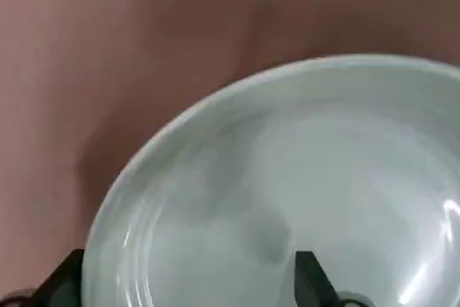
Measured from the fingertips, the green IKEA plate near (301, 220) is 0.050 m away.
